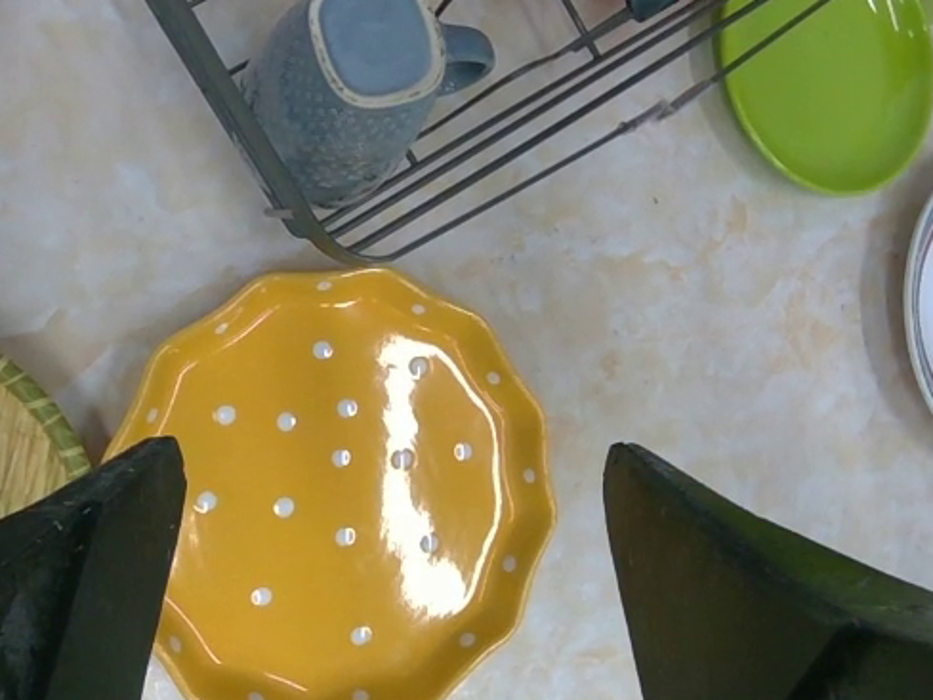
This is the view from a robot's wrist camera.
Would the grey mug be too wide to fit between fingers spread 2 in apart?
yes
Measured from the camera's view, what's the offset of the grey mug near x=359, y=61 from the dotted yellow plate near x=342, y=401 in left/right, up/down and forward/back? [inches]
0.4 in to the right, 4.3 in up, 4.1 in back
